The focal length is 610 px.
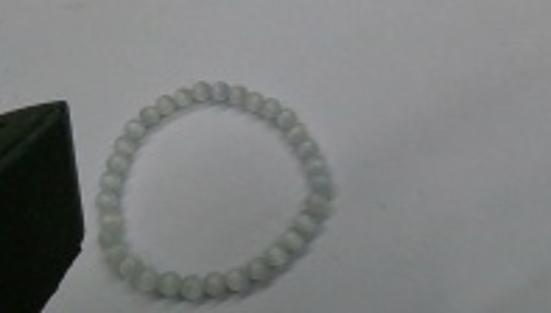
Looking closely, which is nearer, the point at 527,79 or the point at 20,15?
the point at 527,79

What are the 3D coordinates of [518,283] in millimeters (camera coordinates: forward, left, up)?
(148, -61, -32)

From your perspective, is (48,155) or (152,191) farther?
(152,191)

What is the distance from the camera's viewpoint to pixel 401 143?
0.171 meters

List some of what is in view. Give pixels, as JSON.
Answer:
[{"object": "bracelet", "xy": [213, 188]}]

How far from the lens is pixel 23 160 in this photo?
81 mm

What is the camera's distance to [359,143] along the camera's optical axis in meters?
0.173

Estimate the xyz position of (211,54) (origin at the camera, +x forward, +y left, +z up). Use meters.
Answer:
(0.195, 0.020, 0.033)

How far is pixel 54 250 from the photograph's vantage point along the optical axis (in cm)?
8.9

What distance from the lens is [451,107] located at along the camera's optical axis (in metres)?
0.173

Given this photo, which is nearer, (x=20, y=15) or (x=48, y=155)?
(x=48, y=155)

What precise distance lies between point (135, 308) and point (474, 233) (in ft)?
0.292

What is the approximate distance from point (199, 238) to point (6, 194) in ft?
0.300

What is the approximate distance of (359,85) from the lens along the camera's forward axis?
182 millimetres

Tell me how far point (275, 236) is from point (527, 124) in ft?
0.254

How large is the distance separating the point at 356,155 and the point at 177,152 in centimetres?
5.2

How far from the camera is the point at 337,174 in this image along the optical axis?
170 millimetres

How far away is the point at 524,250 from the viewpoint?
0.497 ft
